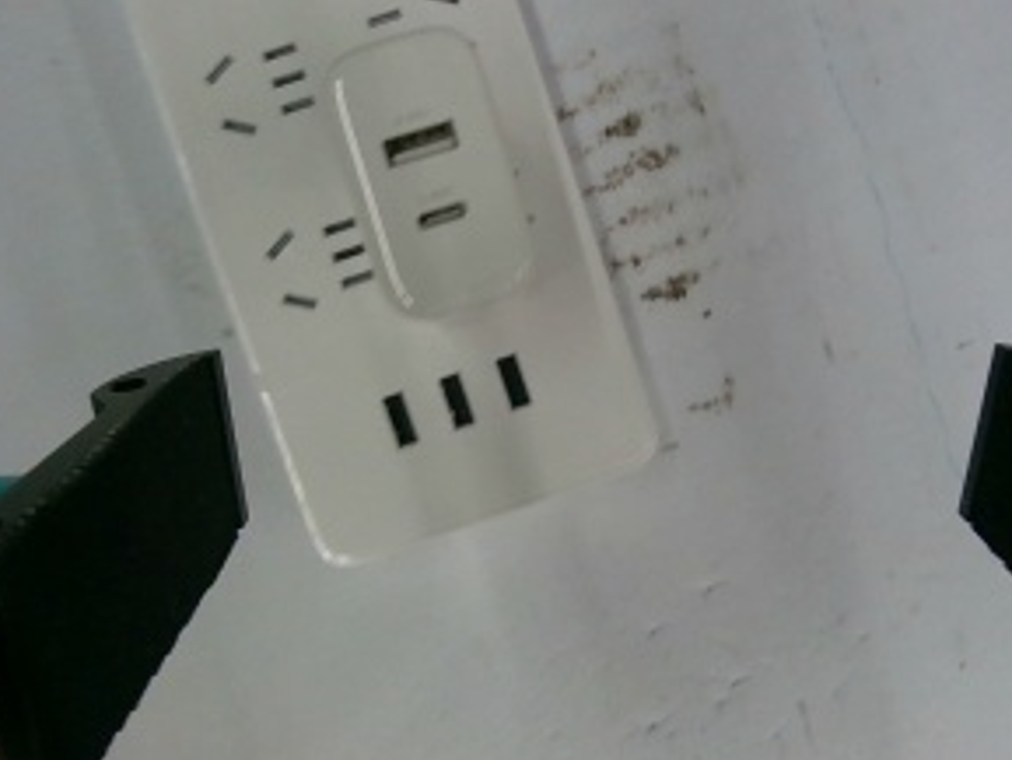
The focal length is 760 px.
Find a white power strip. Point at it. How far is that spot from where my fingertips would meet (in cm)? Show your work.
Where the fingertips would meet: pixel (584, 422), depth ~ 11.2 cm
White power strip: pixel (348, 75), depth ~ 17.4 cm
Forward = object depth - fingertip depth = 17.4 - 11.2 = 6.2 cm
Right of the fingertips ~ -4.9 cm
Down from the fingertips ~ -7.6 cm
Distance = sqrt(forward**2 + right**2 + down**2) = sqrt(6.2**2 + (-4.9)**2 + (-7.6)**2) = 11.0 cm
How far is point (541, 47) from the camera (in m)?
0.204
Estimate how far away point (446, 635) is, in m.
0.210
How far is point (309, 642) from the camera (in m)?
0.208
